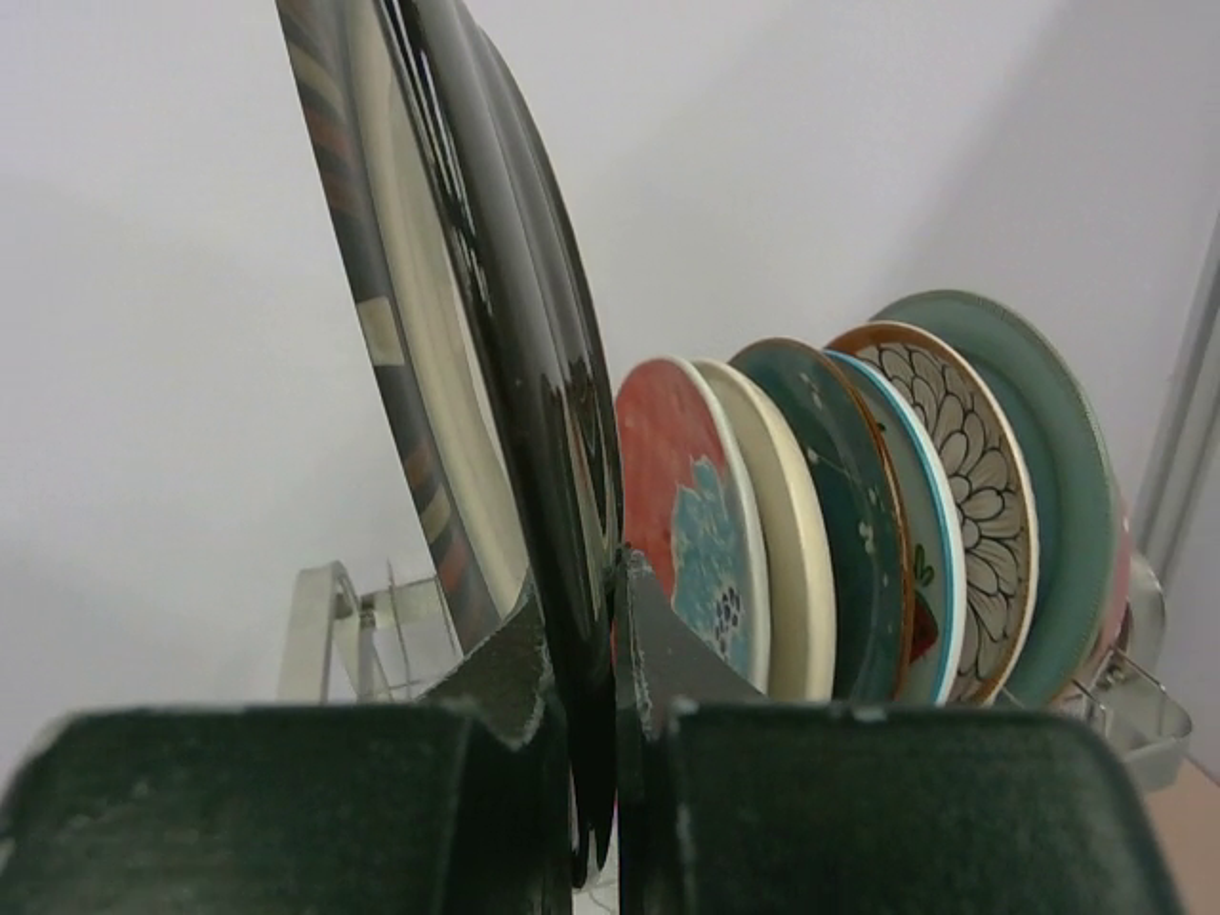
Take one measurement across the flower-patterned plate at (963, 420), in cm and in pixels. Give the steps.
True size ≈ 15.8 cm
Opposite edges: (900, 325), (1015, 662)
Size in pixels = √((1015 - 900)² + (662 - 325)²) = 356 px
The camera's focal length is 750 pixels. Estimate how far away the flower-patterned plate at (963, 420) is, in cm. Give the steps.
Distance = focal length × true size / size in pixels = 750 × 15.8 / 356 = 33.3 cm
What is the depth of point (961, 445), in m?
0.354
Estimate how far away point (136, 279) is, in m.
0.386
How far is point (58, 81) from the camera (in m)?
0.344
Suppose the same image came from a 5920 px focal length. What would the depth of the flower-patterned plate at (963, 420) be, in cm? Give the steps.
Distance = focal length × true size / size in pixels = 5920 × 15.8 / 356 = 262.7 cm
